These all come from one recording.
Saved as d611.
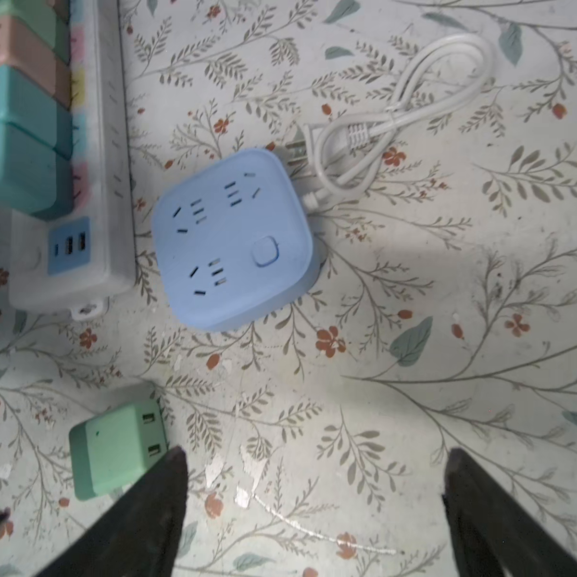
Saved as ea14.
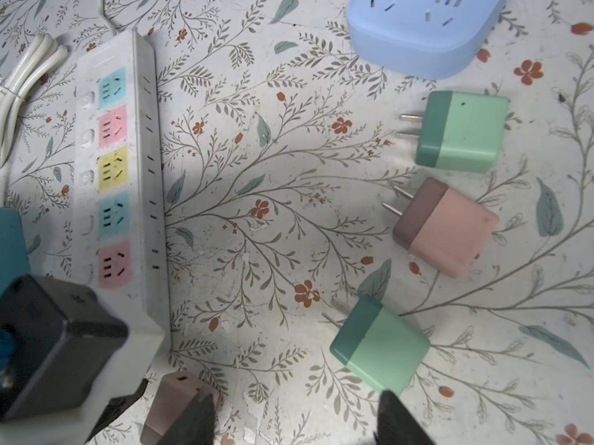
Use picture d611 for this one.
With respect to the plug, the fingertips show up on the right side of the frame.
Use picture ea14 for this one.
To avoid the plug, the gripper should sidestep left.
